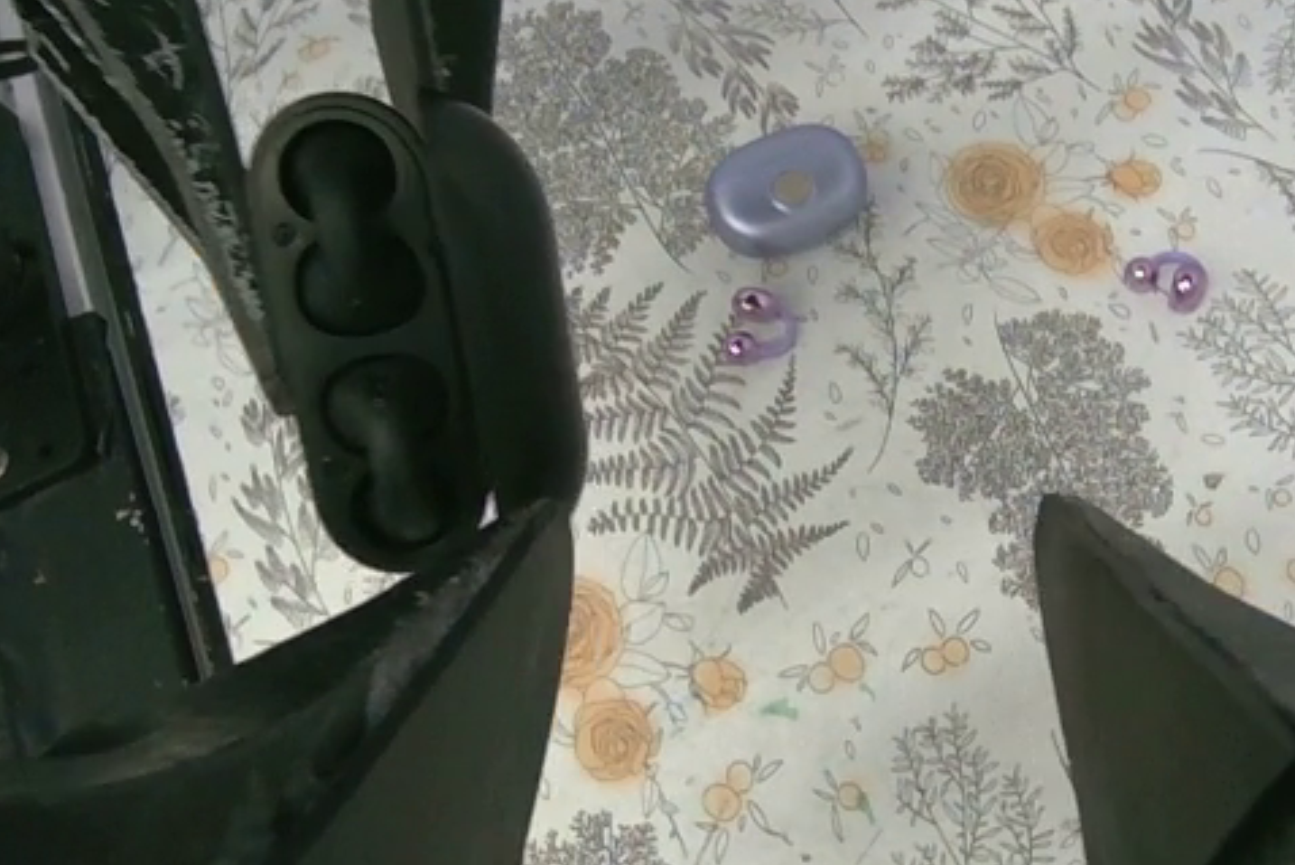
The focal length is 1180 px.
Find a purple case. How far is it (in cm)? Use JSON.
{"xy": [792, 177], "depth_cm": 44.8}
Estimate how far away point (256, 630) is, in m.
0.421
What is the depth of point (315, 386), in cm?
15.5
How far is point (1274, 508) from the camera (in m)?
0.407
